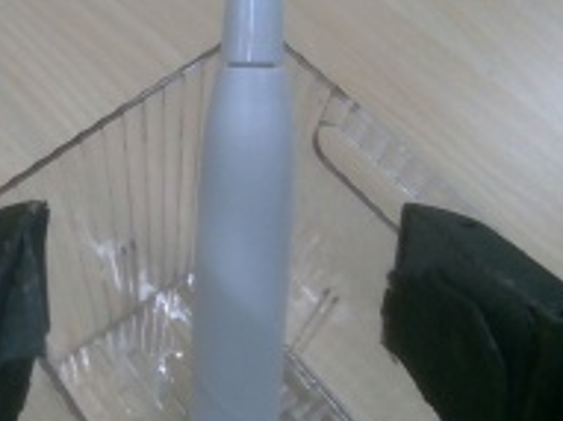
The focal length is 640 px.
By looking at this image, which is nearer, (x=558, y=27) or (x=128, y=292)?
(x=128, y=292)

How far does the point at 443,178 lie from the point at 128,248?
158mm

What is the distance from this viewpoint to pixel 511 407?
8.0cm

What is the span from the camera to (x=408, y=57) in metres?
0.338

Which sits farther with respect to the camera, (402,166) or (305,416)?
(305,416)

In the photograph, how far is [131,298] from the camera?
0.753ft

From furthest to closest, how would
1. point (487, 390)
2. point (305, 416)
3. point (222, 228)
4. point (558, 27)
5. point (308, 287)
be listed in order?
point (558, 27), point (305, 416), point (308, 287), point (222, 228), point (487, 390)

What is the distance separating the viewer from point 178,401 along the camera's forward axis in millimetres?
228

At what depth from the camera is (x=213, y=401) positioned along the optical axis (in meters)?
0.163

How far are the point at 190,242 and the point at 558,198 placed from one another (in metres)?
0.172

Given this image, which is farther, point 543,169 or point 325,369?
point 543,169

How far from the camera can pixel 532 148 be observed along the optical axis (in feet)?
1.053

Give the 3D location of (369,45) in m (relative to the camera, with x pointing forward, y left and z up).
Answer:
(0.338, -0.043, 0.084)

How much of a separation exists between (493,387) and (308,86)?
9.6 cm

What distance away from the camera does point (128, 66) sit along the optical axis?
11.88 inches

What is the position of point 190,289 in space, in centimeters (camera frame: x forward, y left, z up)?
(25.0, 3.6, -3.1)

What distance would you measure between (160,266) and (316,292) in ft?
0.187

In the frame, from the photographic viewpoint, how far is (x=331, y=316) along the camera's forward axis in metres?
0.215

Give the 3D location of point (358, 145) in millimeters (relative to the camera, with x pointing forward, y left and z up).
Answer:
(163, -18, 16)

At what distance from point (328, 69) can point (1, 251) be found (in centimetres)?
26.4

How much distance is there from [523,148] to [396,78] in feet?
0.217

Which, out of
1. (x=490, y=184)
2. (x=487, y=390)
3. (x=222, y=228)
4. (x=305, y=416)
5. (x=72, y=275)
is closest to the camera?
(x=487, y=390)

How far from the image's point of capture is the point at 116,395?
0.223m
